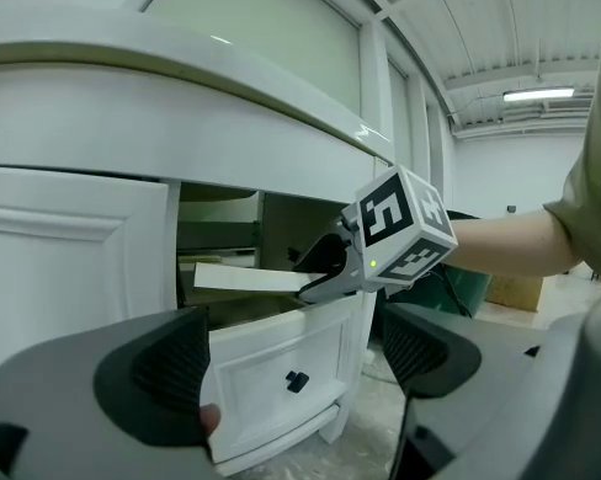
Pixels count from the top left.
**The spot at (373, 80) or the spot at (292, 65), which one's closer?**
The spot at (292, 65)

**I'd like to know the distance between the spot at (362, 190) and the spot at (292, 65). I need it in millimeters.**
~1134 mm

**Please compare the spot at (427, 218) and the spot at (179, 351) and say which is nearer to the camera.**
The spot at (179, 351)

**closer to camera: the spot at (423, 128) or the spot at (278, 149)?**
The spot at (278, 149)

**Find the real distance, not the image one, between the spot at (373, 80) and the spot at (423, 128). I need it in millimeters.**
~1006 mm

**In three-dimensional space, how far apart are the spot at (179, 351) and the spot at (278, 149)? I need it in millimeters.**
~184 mm

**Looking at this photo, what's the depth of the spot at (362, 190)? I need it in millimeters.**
~179 mm

